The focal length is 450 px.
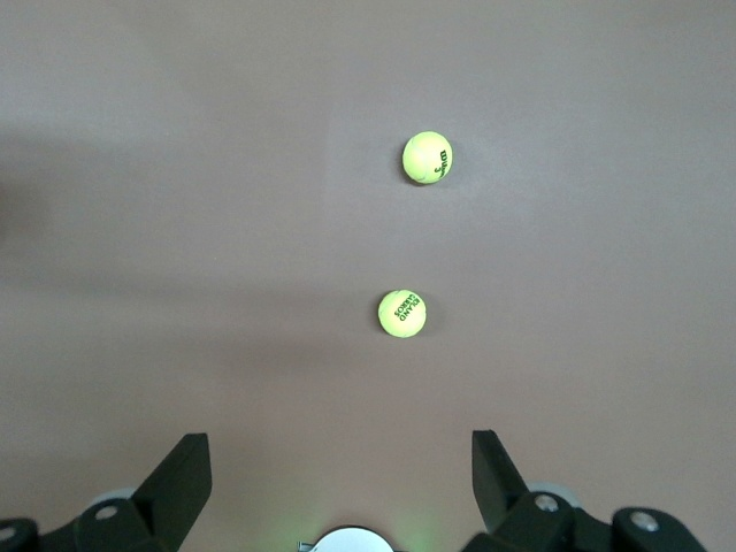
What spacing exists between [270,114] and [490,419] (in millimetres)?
569

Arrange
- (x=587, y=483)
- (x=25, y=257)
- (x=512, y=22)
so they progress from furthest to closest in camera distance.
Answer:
(x=587, y=483)
(x=25, y=257)
(x=512, y=22)

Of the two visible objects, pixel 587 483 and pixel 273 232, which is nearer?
pixel 273 232

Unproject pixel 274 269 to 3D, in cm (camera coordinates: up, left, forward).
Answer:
(1.2, 14.5, 66.9)

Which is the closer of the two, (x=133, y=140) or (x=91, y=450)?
(x=133, y=140)

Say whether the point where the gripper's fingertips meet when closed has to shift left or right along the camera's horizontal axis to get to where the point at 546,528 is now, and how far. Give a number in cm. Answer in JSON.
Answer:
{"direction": "right", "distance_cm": 4.9}

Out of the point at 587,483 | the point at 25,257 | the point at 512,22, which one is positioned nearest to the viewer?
the point at 512,22

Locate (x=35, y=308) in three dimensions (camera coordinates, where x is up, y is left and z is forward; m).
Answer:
(-0.048, 0.519, 0.681)

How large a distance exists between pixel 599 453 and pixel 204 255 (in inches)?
27.31

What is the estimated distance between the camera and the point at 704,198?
0.646m

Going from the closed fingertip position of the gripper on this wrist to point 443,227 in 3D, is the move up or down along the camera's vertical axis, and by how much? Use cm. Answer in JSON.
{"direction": "up", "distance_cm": 13.4}

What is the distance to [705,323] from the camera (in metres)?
0.674

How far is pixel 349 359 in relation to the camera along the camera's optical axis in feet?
2.257

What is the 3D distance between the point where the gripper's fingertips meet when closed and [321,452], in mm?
594

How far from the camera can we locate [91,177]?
2.136 ft

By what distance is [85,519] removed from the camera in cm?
10.2

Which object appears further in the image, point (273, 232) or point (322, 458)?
point (322, 458)

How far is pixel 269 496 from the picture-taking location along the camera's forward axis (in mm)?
724

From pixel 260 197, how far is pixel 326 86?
0.183 meters

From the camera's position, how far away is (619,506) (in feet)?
2.364

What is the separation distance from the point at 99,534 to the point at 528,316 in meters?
0.652

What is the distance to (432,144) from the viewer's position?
586 mm

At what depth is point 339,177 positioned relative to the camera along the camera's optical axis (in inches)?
25.52

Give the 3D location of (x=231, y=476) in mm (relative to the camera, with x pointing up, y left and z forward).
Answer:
(-323, 226, 719)

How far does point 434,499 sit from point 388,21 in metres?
0.732

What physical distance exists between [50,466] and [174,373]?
0.881ft

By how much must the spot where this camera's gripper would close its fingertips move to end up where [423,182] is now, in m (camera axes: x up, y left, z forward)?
(0.192, -0.084, 0.455)
